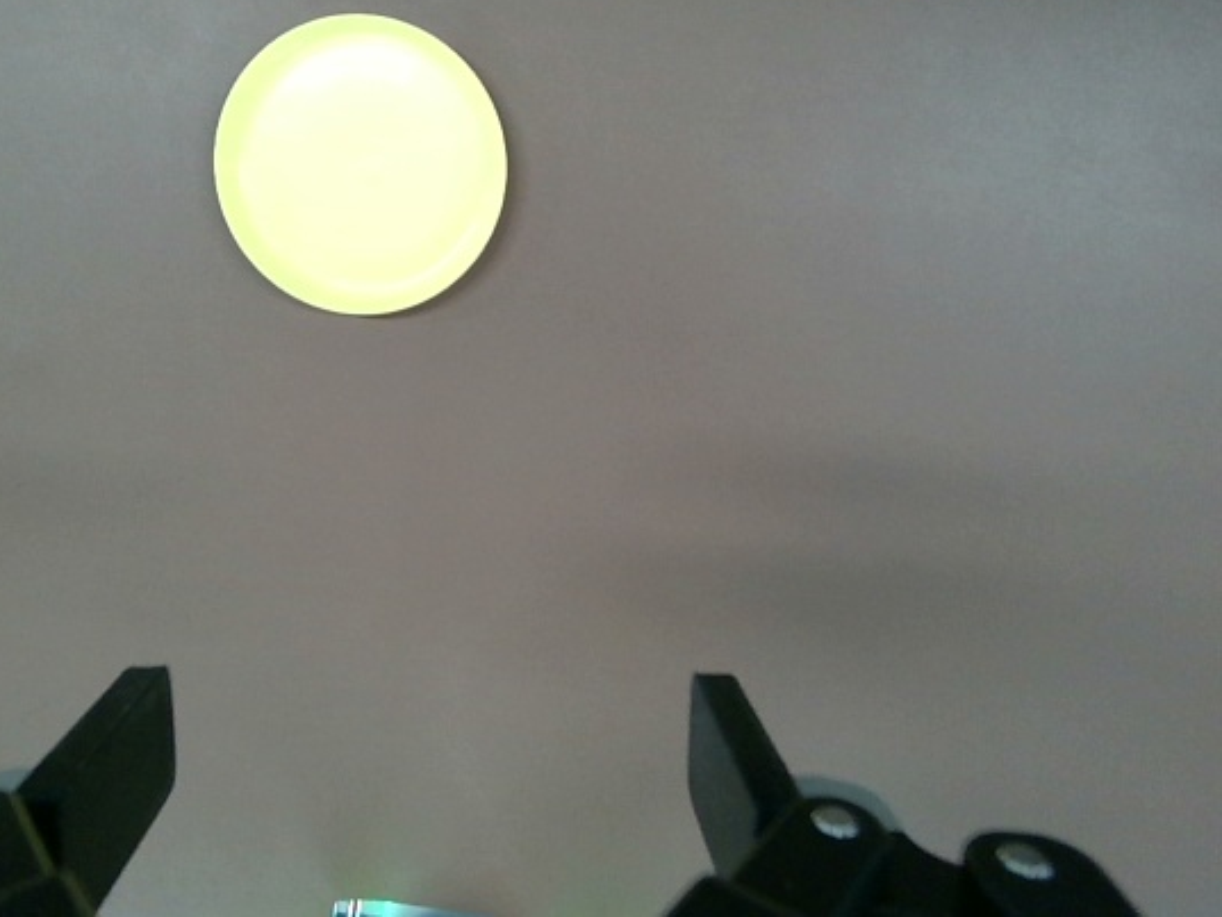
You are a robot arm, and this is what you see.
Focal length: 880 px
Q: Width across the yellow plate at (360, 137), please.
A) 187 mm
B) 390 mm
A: A
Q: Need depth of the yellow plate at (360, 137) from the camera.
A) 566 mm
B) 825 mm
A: A
